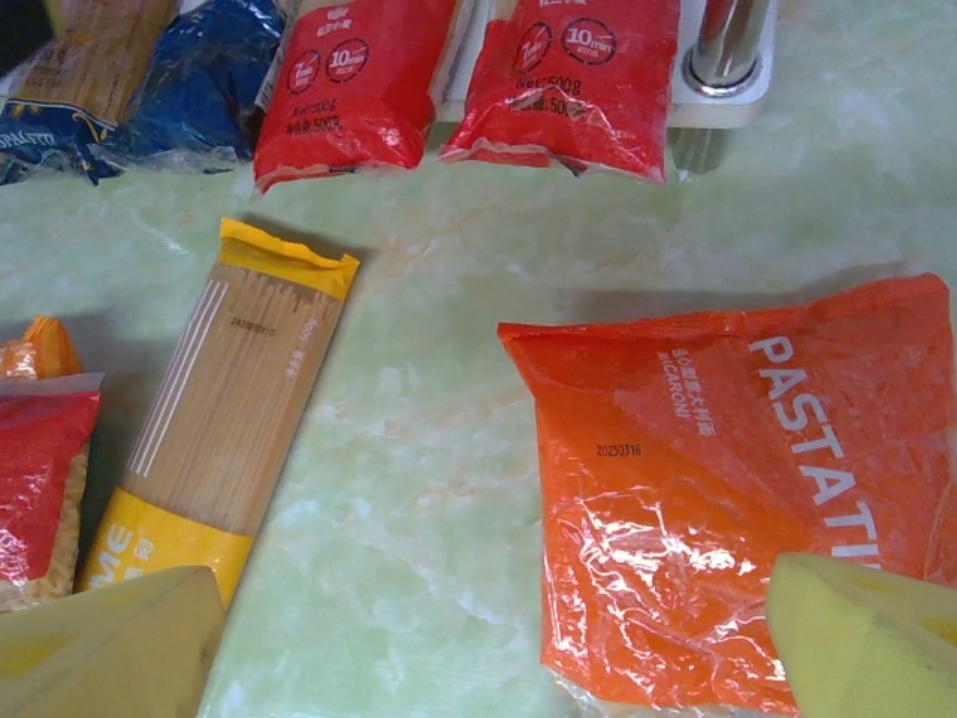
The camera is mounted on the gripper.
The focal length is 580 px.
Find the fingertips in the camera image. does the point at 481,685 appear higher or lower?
In the camera image, the point at 481,685 appears lower than the fingertips.
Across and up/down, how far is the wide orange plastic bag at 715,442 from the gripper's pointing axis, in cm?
Aligning the claw with the wide orange plastic bag at 715,442 in the tool frame takes 8.3 cm right and 4.4 cm down.
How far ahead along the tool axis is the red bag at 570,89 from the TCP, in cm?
In the pointing direction, the distance still to close between the jaws and the red bag at 570,89 is 16.4 cm.
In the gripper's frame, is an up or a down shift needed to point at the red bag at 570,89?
In the end effector's frame, pointing straight at the red bag at 570,89 requires the gripper to move up.
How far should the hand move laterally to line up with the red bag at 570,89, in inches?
Laterally, the red bag at 570,89 lies away from the gripper tips by 1.2 in right.
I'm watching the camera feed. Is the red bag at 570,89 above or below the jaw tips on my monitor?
The red bag at 570,89 appears above the jaw tips in the picture.
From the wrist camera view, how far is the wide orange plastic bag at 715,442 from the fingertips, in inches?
The straight-line distance between the gripper tips and the wide orange plastic bag at 715,442 is 5.7 in.
